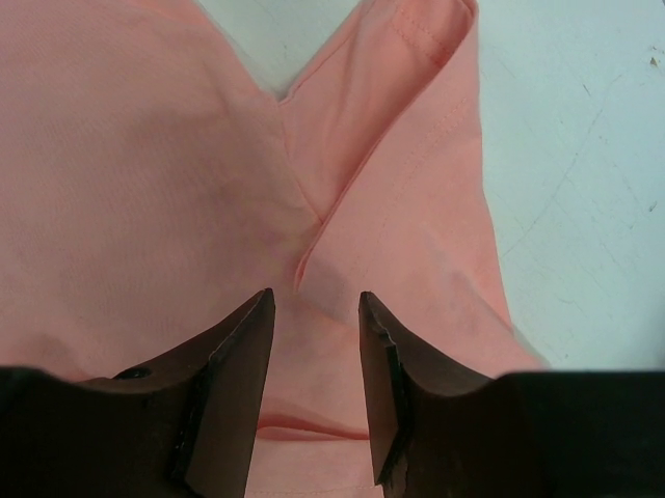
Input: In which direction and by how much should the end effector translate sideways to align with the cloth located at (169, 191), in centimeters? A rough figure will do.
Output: Left by 6 centimeters
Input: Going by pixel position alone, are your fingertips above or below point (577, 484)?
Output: Above
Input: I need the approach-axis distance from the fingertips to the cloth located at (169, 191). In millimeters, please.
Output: 34 millimeters
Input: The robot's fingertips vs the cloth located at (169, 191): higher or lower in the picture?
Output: Lower
